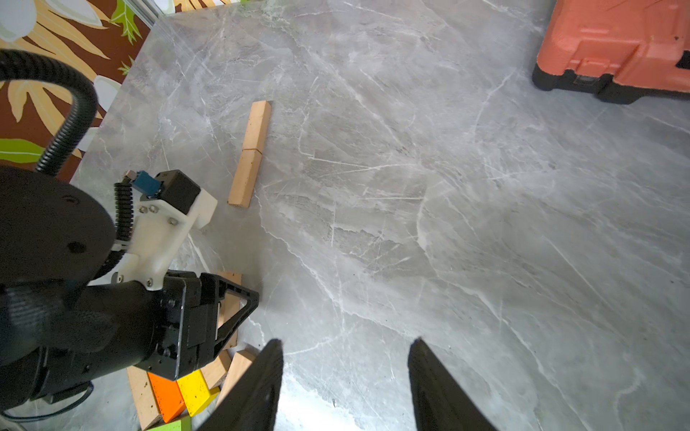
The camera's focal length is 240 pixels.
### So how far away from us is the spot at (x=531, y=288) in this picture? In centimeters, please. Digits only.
21.2

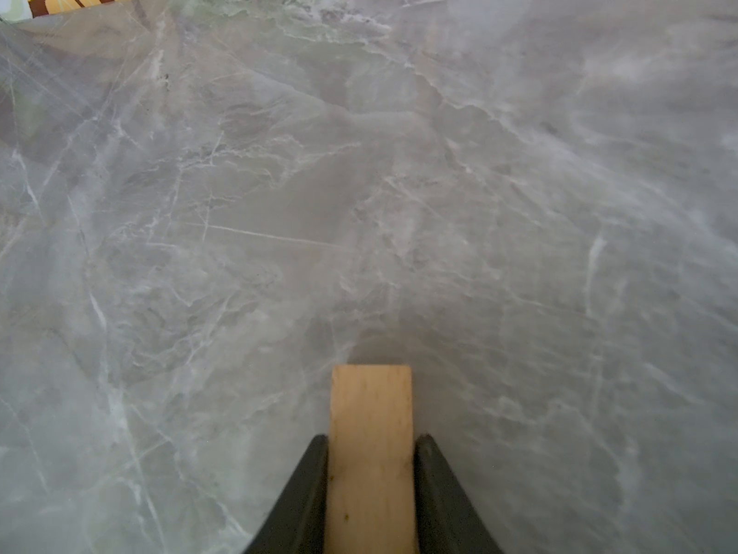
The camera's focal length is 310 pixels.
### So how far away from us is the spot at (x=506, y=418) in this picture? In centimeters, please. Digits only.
9.7

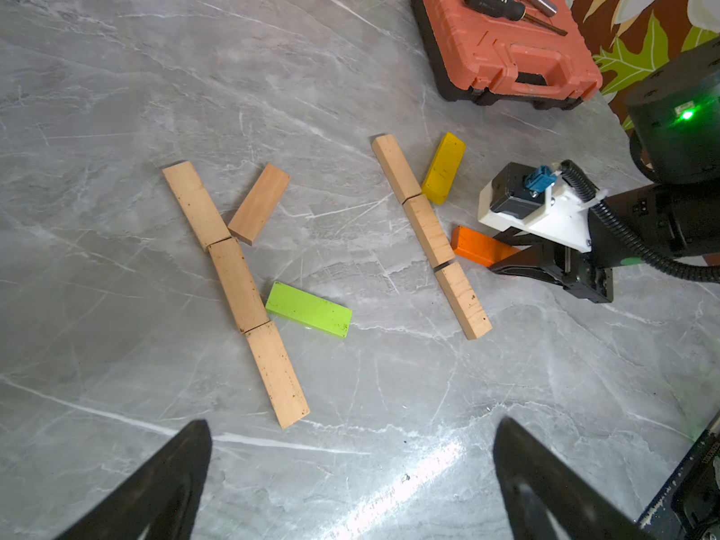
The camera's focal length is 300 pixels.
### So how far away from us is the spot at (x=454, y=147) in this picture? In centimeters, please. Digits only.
38.1

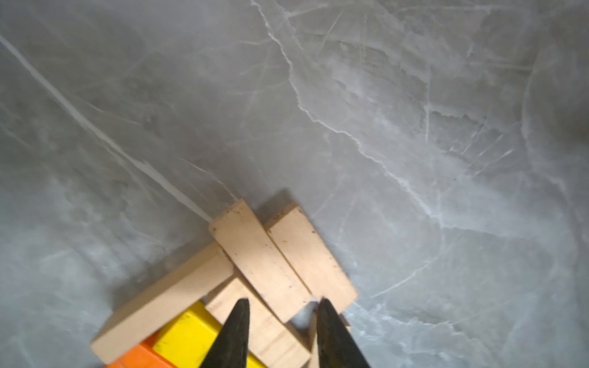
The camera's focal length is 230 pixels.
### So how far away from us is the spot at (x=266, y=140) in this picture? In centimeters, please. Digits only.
14.4

